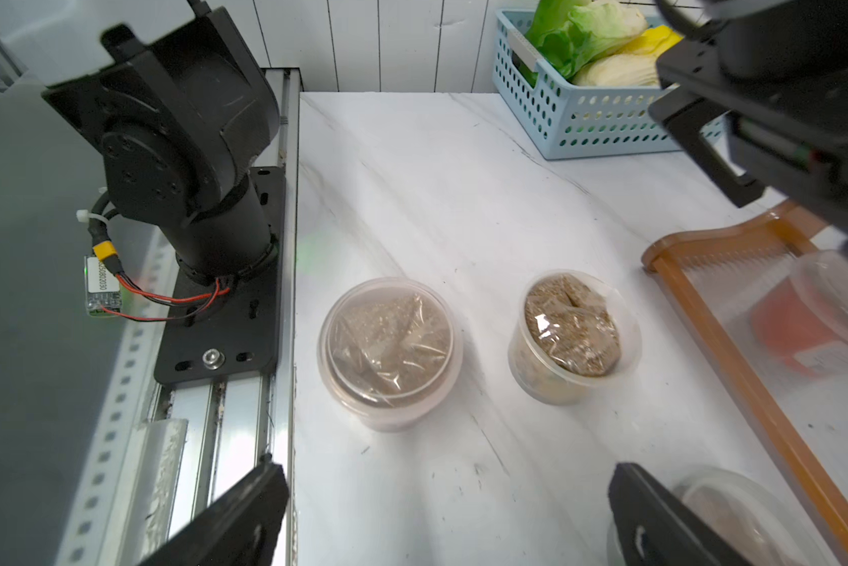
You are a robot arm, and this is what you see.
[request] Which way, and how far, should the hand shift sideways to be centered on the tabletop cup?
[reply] About 0.035 m left, I think.
